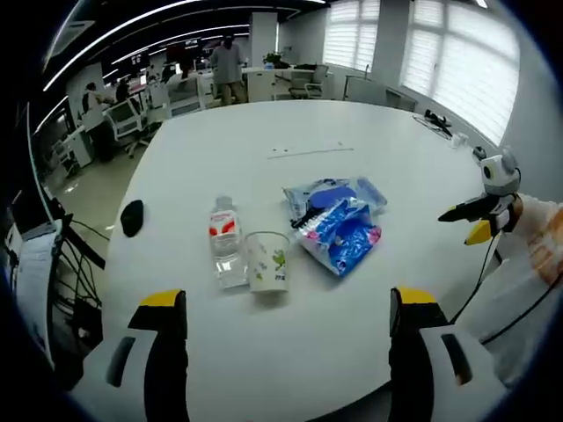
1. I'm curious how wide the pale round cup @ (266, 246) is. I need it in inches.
I'd put it at 1.9 in.
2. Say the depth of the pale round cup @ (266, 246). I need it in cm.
The pale round cup @ (266, 246) sits about 24.9 cm away.
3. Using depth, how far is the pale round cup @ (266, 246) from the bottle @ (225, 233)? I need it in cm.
Somewhere around 7.0 cm.
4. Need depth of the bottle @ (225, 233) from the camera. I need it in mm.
Approximately 269 mm.
